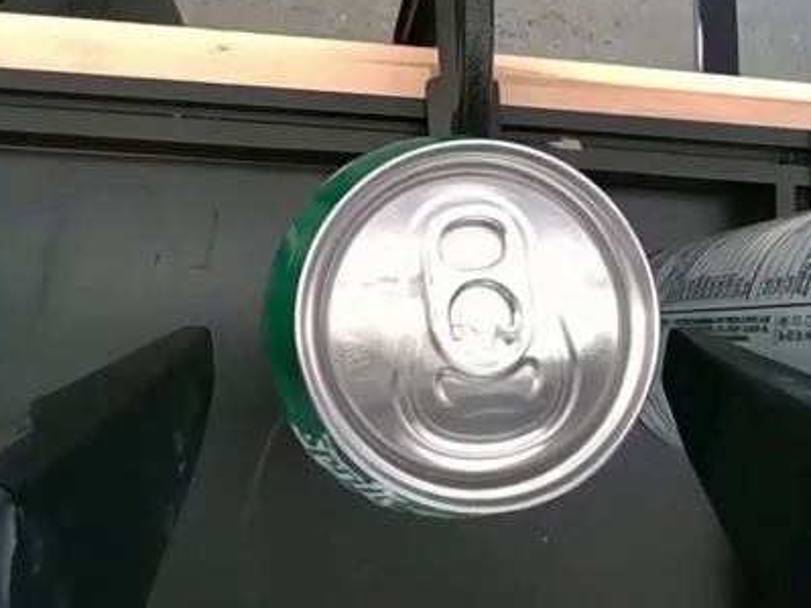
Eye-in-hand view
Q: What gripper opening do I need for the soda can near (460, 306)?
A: 0.061 metres.
